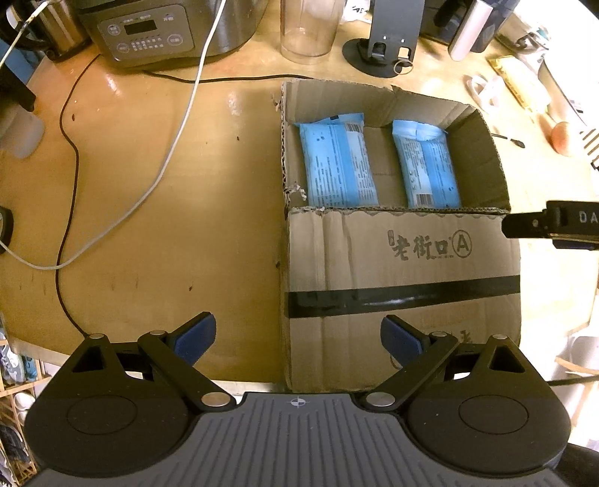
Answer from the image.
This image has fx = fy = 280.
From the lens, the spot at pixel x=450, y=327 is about 19 cm away.
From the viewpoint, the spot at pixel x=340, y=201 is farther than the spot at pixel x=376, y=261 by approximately 7 cm.
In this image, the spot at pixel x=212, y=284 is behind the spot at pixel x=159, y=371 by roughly 19 cm.
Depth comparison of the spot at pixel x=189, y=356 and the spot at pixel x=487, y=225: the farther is the spot at pixel x=487, y=225.
